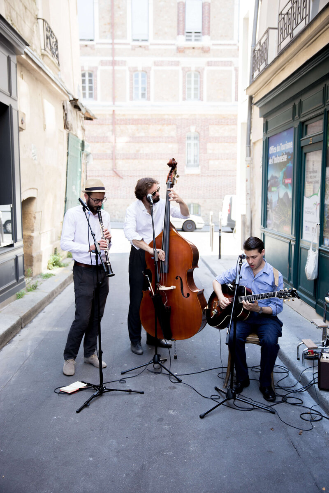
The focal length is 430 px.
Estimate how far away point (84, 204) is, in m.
3.93
